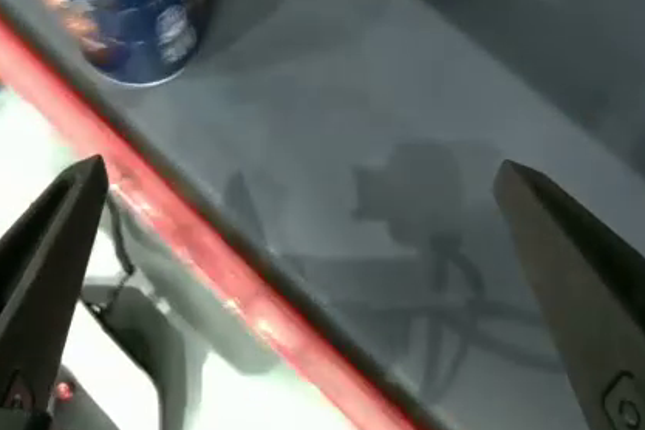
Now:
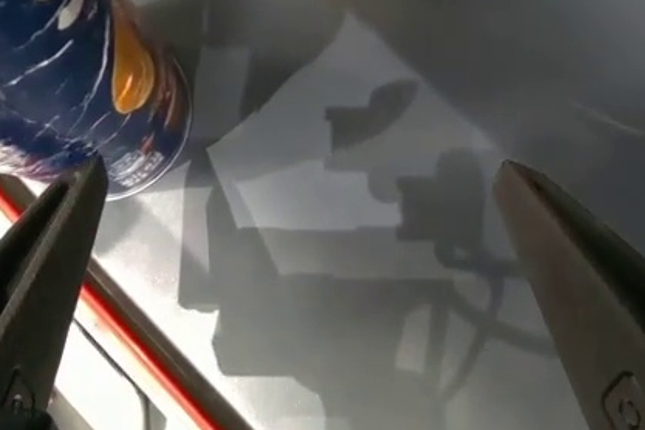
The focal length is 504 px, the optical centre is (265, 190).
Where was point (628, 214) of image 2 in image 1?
[560, 79]
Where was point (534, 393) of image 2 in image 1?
[487, 223]
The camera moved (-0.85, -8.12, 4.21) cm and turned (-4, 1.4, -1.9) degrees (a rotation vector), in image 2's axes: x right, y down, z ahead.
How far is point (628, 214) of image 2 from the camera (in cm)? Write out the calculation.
Match in image 1: (560, 79)
Lens distortion: too large to triangulate
Depth ~ 21.4 cm
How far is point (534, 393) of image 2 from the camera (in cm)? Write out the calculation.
Match in image 1: (487, 223)
Lens distortion: small
Without the rotation = (487, 223) rotated by (4, -1.4, 1.9) degrees = (471, 195)
Shift in y = 195 - 393 = -198 px
Pixels from centre = 195 - 190 = 5 px
Depth = (focal length * move down - pixels from centre * move ahead) / shift = (504 * (-8.12) - 5 * 4.21) / (-198) = (-4092.48 - 21.05) / (-198) = -4113.53 / (-198) = 20.8 cm
